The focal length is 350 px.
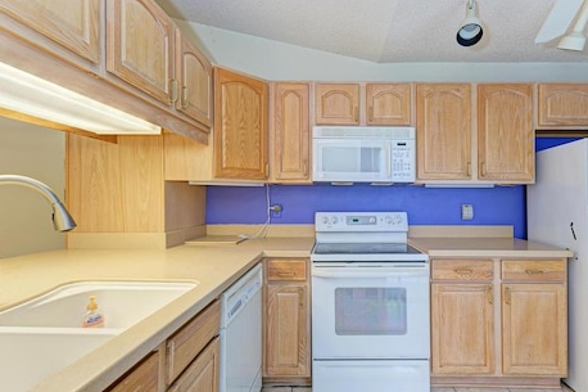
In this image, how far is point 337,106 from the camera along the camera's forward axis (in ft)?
8.19

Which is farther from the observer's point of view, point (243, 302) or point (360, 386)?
point (360, 386)

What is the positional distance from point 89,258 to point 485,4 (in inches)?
99.6

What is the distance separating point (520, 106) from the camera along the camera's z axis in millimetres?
2347

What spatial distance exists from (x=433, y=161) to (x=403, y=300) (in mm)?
1002

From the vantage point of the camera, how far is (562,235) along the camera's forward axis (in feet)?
6.84

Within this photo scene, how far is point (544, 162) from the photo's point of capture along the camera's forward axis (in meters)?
2.31

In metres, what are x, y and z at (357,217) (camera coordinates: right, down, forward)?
(0.49, 0.17, 2.61)

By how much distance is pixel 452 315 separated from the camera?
2108 millimetres

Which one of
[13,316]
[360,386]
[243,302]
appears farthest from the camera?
[360,386]

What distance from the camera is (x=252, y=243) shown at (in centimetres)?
251

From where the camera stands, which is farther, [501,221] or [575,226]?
[501,221]

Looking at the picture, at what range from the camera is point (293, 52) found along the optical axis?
109 inches

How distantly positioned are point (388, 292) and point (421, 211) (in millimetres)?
893

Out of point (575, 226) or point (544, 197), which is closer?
point (575, 226)

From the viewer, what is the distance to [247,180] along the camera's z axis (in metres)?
2.45

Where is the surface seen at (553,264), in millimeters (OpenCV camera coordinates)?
(1615, 424, 2012)

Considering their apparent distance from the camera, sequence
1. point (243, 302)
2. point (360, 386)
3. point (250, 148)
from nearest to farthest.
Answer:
point (243, 302) < point (360, 386) < point (250, 148)

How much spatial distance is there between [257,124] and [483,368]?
2157 millimetres

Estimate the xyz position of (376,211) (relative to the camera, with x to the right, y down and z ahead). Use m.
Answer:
(0.67, 0.12, 2.74)

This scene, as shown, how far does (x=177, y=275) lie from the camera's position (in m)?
1.48

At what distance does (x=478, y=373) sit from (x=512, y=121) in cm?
171

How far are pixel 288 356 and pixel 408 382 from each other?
2.46 ft
